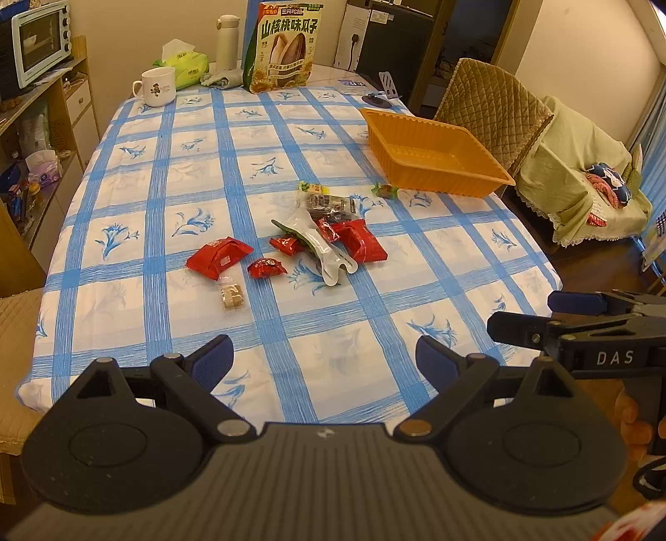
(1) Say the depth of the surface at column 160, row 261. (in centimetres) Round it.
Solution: Roughly 33 cm from the viewpoint.
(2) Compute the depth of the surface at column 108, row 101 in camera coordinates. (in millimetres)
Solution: I'd say 1096 mm.
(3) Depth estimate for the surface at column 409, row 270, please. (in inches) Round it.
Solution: About 16 in.
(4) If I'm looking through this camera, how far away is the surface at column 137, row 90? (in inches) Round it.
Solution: Approximately 22 in.
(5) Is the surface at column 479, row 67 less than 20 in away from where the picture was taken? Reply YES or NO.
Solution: NO.
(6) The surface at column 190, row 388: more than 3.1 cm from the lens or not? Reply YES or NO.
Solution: YES.
